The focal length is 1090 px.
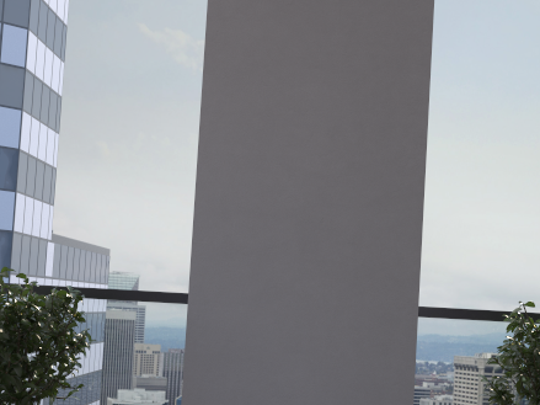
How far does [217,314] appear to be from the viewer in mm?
4740

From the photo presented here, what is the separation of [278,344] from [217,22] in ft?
4.71

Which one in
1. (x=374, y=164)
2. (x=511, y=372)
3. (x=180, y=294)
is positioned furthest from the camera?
(x=180, y=294)

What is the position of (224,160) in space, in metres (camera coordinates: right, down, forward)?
(-0.20, -0.18, 4.80)

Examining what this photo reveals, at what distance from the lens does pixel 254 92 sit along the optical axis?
482 centimetres

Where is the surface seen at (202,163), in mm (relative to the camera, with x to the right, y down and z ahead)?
(-292, -171, 4804)

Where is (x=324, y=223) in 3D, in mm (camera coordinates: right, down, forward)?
(237, 92, 4755)

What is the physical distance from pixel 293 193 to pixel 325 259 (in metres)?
0.32

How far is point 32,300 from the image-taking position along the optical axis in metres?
4.43

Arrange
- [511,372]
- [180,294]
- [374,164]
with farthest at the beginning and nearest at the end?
[180,294], [374,164], [511,372]

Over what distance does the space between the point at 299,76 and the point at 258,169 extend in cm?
45

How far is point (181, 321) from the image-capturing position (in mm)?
5087

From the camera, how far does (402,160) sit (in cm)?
476

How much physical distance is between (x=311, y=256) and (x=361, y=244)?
0.73 ft

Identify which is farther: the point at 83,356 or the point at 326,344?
the point at 83,356

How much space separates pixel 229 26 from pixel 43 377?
66.9 inches

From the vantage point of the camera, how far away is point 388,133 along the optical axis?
4.78m

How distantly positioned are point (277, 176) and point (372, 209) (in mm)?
439

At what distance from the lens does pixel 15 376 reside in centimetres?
447

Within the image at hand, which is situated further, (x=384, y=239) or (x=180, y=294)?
(x=180, y=294)

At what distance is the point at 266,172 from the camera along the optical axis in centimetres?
479

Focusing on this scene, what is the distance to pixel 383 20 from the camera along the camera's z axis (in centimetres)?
483

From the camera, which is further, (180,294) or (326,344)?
(180,294)
